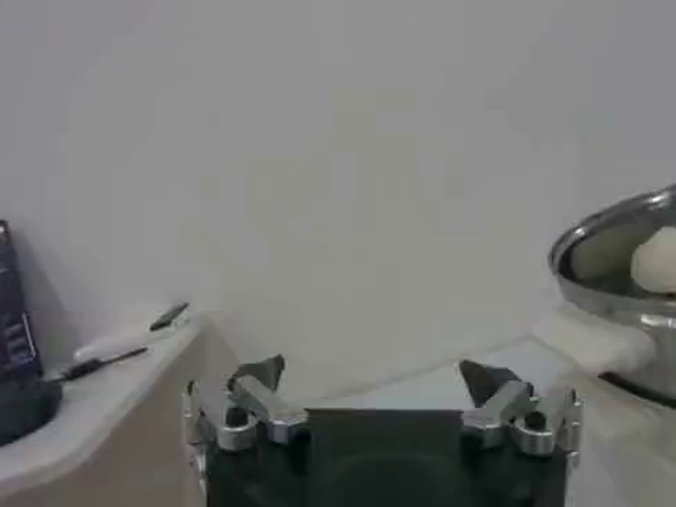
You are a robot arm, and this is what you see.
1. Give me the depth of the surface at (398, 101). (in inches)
About 25.6 inches.
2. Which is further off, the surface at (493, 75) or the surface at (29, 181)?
The surface at (29, 181).
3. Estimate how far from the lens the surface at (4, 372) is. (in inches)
Somewhere near 29.0 inches.
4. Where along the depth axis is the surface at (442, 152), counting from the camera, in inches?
25.9 inches, roughly.
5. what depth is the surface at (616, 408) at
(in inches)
I'd estimate 12.2 inches.
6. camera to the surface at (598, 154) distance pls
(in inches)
24.7 inches, roughly.
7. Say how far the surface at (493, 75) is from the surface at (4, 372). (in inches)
The distance is about 34.5 inches.
